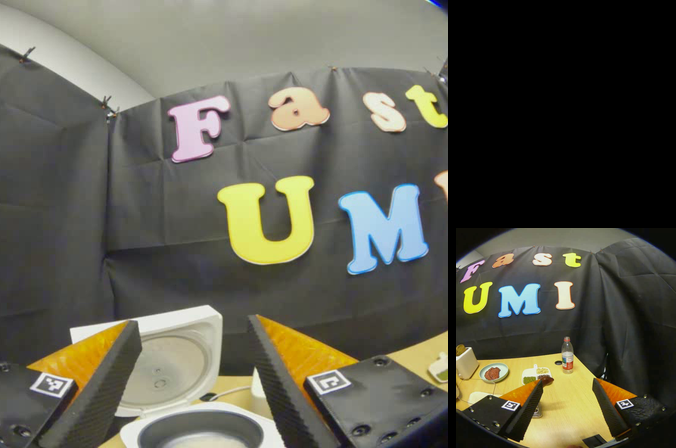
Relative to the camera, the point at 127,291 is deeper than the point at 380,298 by 9.8 in.
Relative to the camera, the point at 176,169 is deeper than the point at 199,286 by 5.4 in.
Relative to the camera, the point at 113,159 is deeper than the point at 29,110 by 20.4 in.
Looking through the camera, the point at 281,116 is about 36.9 in away.
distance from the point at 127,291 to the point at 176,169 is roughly 25.8 in
